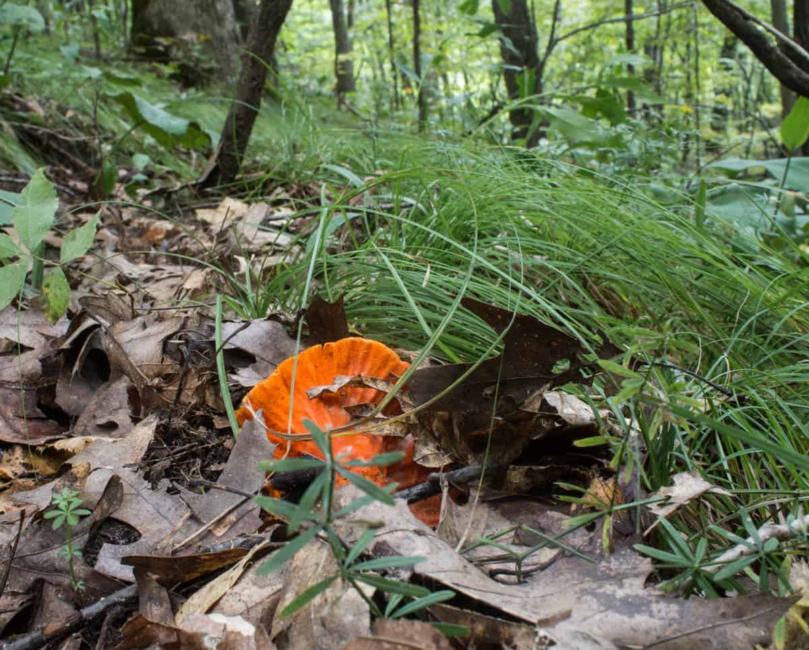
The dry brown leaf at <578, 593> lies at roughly 333 mm from the camera.
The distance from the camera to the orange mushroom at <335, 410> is 433 mm.
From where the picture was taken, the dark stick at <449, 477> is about 405 mm away.
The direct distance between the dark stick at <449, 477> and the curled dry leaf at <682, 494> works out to 105 mm.
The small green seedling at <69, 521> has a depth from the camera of 361 mm.
